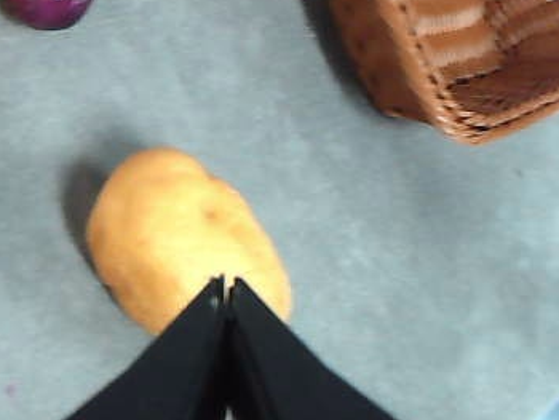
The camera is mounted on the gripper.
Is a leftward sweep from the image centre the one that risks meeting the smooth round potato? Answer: yes
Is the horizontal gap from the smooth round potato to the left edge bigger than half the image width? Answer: no
